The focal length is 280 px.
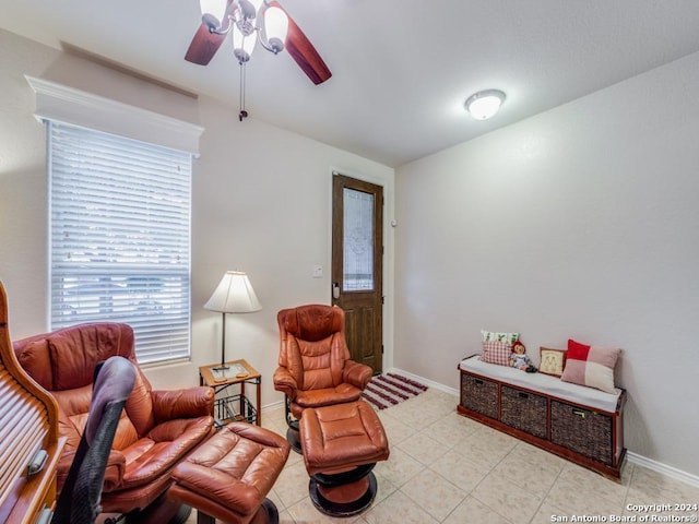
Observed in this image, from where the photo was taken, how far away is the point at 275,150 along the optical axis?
2.83 metres

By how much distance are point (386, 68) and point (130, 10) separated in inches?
60.8

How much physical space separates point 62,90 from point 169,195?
0.84 metres

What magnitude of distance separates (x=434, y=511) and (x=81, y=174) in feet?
10.2

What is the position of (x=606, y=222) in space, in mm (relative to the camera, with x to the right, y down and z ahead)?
(2027, -314, 2197)

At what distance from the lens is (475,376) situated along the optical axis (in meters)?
2.58

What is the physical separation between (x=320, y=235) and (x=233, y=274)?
1171 mm

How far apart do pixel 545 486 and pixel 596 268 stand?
1.64m

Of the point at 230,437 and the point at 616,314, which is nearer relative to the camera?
the point at 230,437

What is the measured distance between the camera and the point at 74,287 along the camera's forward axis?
73.6 inches

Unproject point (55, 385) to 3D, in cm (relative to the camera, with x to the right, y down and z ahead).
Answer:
(-158, 67, 150)

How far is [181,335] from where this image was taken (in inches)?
89.0

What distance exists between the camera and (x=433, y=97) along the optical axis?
233 centimetres

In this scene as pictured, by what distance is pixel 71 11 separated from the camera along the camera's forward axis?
1573 millimetres

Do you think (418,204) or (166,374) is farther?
(418,204)

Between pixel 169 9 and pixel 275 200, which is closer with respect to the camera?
pixel 169 9

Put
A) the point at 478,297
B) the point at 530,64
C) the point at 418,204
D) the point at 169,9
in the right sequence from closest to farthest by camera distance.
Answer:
1. the point at 169,9
2. the point at 530,64
3. the point at 478,297
4. the point at 418,204

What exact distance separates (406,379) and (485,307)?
1393 mm

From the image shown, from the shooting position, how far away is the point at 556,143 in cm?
244

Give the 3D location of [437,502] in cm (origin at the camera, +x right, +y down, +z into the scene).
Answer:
(53, 145, 167)

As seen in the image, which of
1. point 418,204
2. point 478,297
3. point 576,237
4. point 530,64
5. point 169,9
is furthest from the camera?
point 418,204

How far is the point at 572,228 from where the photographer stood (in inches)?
92.9

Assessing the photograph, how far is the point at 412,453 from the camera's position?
83.4 inches
